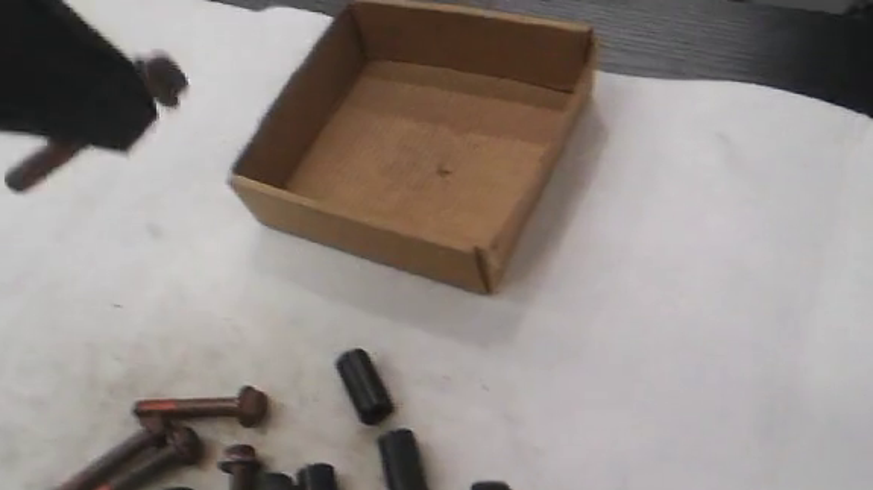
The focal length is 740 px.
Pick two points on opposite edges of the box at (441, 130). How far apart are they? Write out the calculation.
Real size ≈ 16.5 cm
Edge pixels: (288, 81), (554, 167)
Size in the image = √((554 − 288)² + (167 − 81)²) = 280 px
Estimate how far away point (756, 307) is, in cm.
34.2
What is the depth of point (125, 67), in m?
0.229
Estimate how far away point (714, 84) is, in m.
0.414
